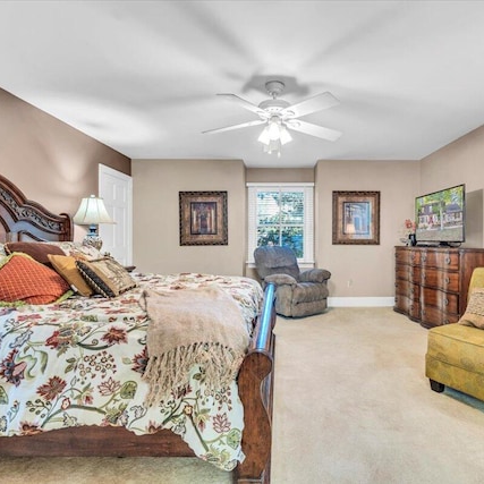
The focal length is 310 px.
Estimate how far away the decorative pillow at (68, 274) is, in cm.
215.0
